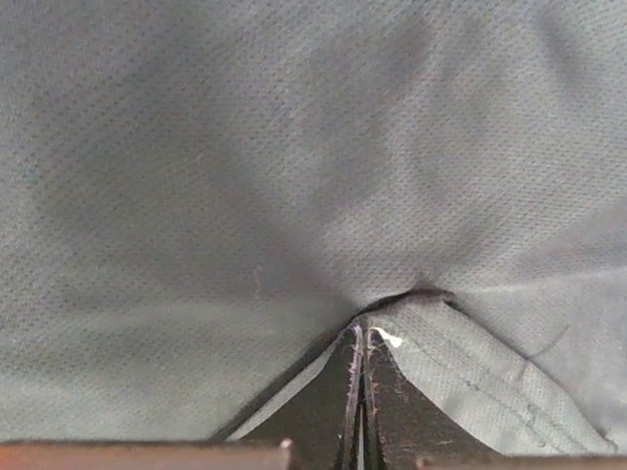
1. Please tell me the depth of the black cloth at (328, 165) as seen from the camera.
4.9 inches.
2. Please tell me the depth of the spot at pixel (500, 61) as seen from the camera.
4.7 inches.
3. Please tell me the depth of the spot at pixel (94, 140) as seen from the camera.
4.3 inches.
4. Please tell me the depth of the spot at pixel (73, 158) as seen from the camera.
4.4 inches.
